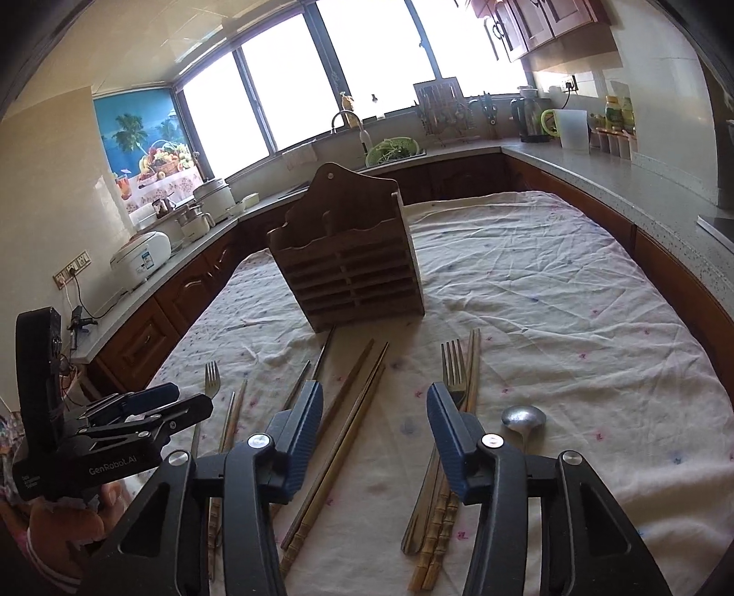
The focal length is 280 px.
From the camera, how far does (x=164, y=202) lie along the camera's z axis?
1.430 meters

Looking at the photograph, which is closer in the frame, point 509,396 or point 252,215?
point 509,396

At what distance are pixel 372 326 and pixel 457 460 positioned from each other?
26.1cm

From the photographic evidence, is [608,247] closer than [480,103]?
Yes

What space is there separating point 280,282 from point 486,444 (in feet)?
1.679

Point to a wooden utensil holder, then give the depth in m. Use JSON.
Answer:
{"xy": [349, 275], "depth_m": 0.304}

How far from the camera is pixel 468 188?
3.818 ft

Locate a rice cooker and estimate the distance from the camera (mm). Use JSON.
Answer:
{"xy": [142, 262], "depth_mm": 1021}

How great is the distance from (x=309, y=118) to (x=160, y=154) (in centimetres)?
121.5

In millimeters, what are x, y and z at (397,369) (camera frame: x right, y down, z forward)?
(23, 53, 268)

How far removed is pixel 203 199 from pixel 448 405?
2.013 meters

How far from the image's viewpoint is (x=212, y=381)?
33.4 cm

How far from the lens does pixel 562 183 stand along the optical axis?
0.539 m

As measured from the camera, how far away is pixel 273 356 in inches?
13.38

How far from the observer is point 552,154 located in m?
0.661

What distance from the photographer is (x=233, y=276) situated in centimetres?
67.6

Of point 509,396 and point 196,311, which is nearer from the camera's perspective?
point 509,396

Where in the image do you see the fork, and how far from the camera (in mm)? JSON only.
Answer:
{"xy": [452, 362], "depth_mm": 252}

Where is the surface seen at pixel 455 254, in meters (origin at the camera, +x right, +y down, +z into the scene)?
(0.125, -0.092, 0.412)

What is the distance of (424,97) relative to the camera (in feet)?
3.964
